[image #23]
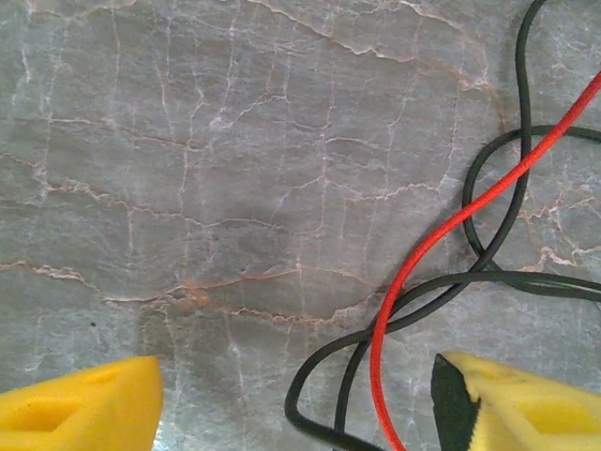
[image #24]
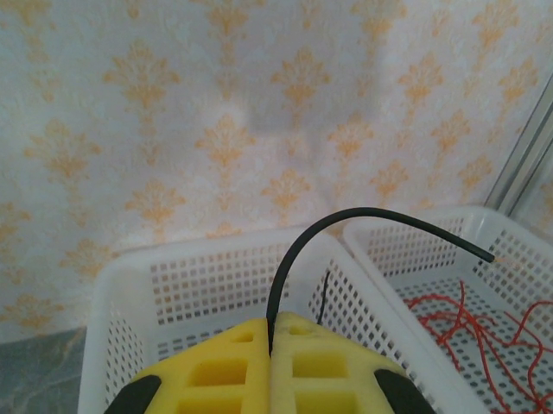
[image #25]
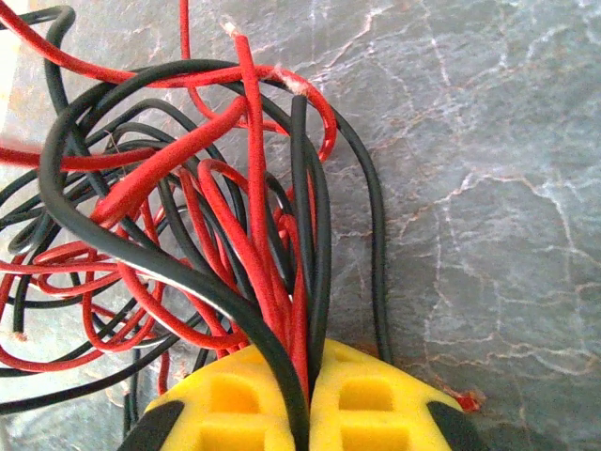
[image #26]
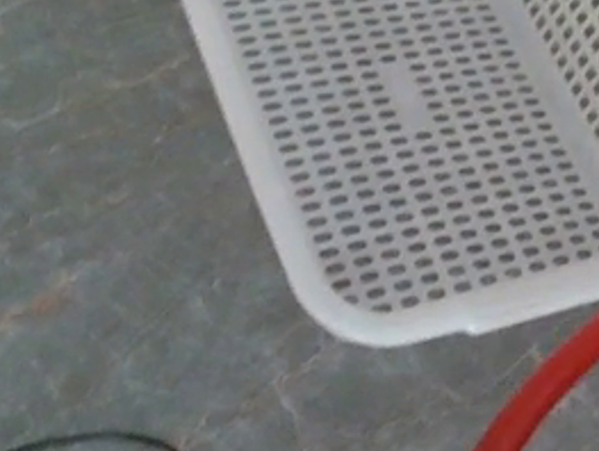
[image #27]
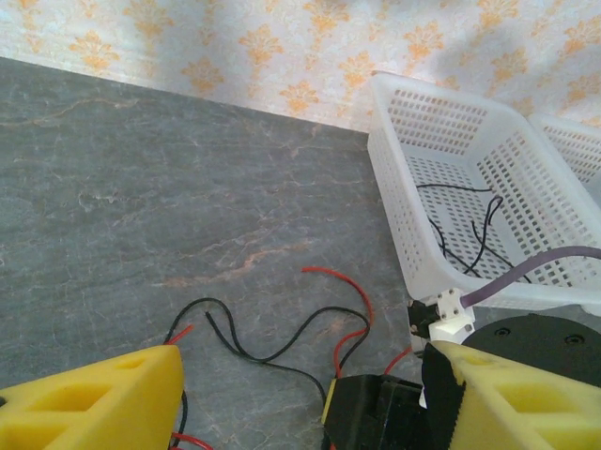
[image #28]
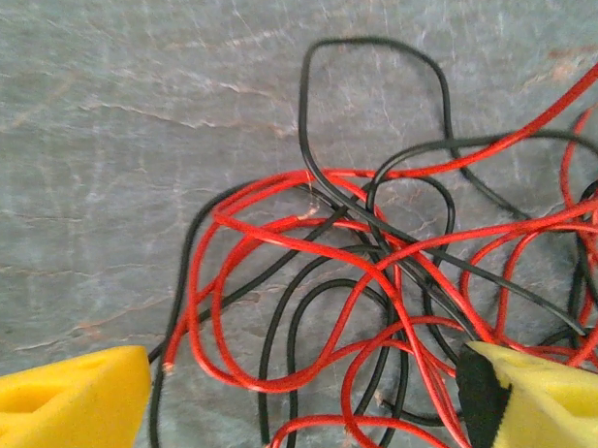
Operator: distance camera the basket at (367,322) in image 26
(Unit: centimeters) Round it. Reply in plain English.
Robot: Estimated at 34 centimetres.
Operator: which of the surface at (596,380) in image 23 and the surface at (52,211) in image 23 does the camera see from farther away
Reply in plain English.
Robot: Probably the surface at (596,380) in image 23.
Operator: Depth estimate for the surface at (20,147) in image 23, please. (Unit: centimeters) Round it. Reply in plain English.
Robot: Maybe 13 centimetres.
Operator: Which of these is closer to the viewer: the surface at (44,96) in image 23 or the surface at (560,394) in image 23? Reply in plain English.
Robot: It's the surface at (560,394) in image 23.
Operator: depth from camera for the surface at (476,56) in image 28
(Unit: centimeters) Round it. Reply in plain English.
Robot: Its depth is about 21 centimetres.
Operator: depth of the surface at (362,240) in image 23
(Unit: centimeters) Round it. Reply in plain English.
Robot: About 14 centimetres.
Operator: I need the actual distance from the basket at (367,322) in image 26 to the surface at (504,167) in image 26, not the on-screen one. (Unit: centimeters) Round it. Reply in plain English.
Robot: I'd say 21 centimetres.
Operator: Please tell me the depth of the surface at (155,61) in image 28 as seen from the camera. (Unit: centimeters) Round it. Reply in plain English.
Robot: The camera is 18 centimetres from the surface at (155,61) in image 28.
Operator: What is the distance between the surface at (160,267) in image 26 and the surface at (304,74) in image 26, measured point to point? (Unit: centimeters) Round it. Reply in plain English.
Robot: Around 15 centimetres.
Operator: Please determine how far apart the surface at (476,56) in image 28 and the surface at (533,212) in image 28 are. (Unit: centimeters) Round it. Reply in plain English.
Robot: Roughly 9 centimetres.
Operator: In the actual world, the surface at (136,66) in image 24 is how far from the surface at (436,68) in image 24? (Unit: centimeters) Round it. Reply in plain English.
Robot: I get 30 centimetres.
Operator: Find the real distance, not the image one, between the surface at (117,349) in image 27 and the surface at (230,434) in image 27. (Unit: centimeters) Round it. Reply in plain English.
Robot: Straight line: 12 centimetres.
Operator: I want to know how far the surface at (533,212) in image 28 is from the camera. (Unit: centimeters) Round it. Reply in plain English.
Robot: It's about 19 centimetres away.
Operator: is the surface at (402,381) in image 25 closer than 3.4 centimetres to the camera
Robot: no
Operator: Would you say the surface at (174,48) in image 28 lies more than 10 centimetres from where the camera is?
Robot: yes
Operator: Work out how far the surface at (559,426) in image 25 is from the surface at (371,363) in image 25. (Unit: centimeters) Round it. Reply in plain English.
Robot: 4 centimetres or so.
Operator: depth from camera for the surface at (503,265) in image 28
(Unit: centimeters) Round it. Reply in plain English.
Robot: 18 centimetres.
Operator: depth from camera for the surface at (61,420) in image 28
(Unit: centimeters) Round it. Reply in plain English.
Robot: Depth: 6 centimetres.
